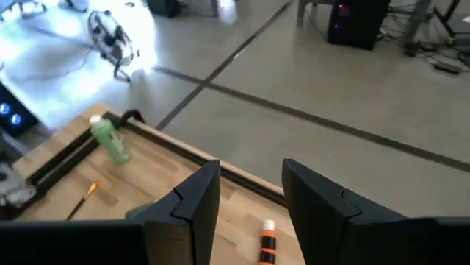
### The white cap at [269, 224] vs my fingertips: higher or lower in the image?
lower

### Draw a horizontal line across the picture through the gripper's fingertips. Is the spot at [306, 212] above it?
no

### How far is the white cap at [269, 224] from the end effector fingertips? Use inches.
approximately 17.5 inches

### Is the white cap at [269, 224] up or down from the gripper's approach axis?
down

